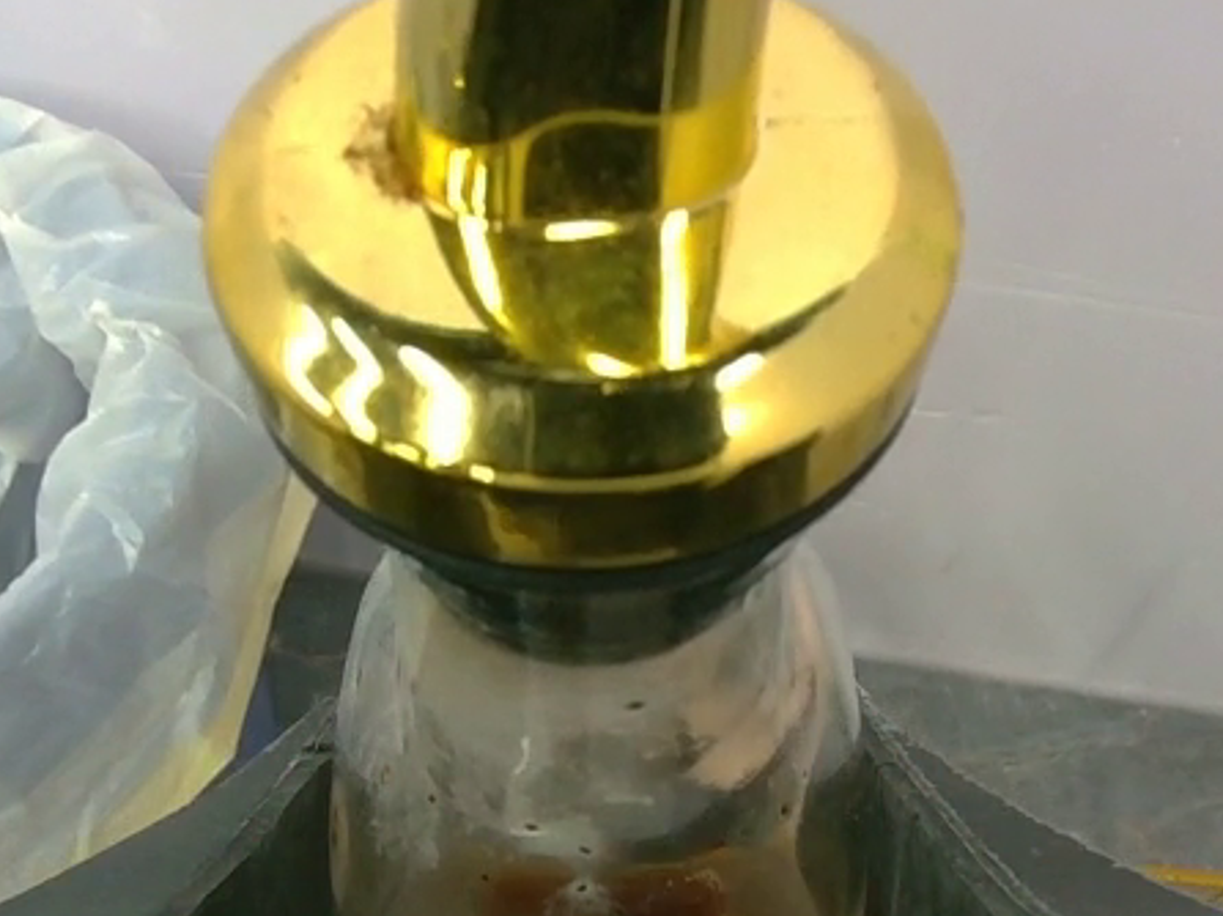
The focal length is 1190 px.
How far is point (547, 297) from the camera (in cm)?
6.7
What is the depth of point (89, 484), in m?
0.284
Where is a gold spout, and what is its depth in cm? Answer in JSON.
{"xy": [582, 201], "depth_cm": 6.8}
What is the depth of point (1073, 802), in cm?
54.9
